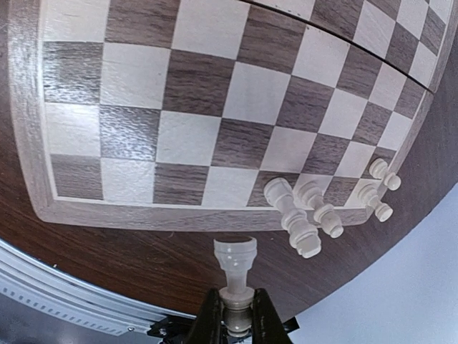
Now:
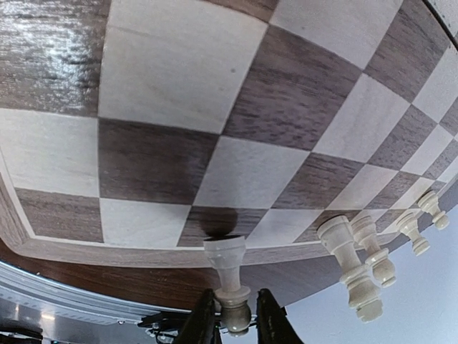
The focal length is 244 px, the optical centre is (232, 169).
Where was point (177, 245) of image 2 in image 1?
[153, 201]
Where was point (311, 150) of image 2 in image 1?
[221, 116]
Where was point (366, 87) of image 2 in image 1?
[243, 69]
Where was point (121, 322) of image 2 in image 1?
[131, 328]
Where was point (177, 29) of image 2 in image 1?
[131, 59]
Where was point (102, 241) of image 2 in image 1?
[102, 198]
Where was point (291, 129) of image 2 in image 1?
[202, 102]
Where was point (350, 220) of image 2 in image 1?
[293, 184]
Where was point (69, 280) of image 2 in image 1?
[80, 272]
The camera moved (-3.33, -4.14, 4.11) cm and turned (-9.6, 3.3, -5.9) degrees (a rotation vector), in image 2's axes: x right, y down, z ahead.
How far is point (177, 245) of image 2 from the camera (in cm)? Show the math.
Match in image 1: (153, 201)
Lens distortion: small
With the camera's turn undone = (153, 201) rotated by (9.6, -3.3, 5.9) degrees = (137, 151)
Parallax in y = 151 - 245 = -94 px
Pixels from centre = 151 - 169 = -18 px
Depth = (focal length * move down - pixels from centre * move ahead) / parallax = (244 * (-4.14) - (-18) * 4.11) / (-94) = (-1010.16 - (-73.98)) / (-94) = -936.18 / (-94) = 10.0 cm
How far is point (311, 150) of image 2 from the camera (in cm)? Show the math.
Match in image 1: (221, 116)
Lens distortion: small
With the camera's turn undone = (221, 116) rotated by (9.6, -3.3, 5.9) degrees = (214, 69)
Parallax in x = 214 - 311 = -97 px
Pixels from centre = 214 - 232 = -18 px
Depth = (focal length * move right - pixels from centre * move ahead) / parallax = (244 * (-3.33) - (-18) * 4.11) / (-97) = (-812.52 - (-73.98)) / (-97) = -738.54 / (-97) = 7.6 cm
